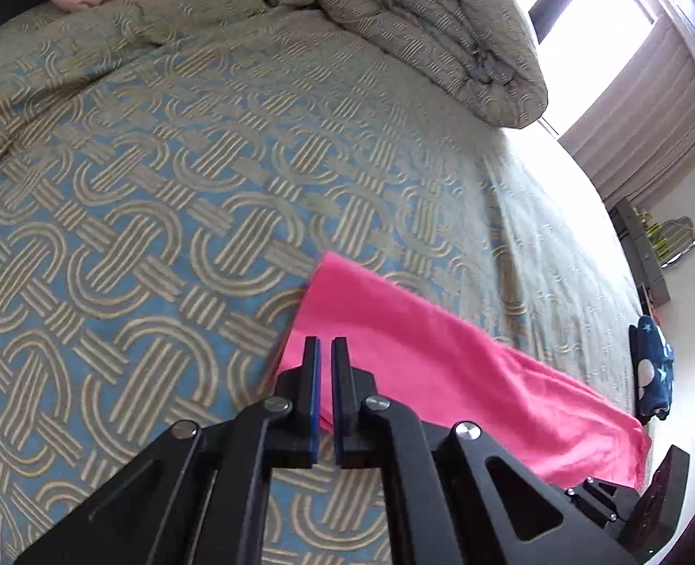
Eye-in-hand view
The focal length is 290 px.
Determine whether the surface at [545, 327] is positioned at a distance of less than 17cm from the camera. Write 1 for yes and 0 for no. 0
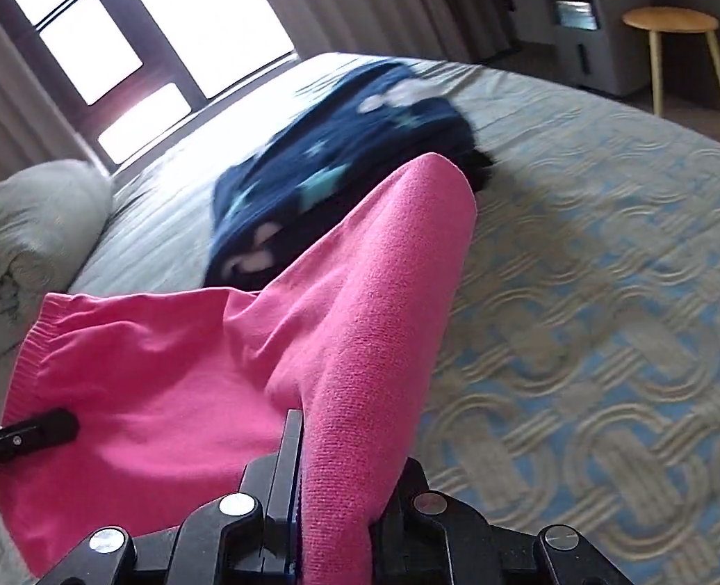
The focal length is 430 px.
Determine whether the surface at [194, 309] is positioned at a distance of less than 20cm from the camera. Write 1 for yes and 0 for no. 0
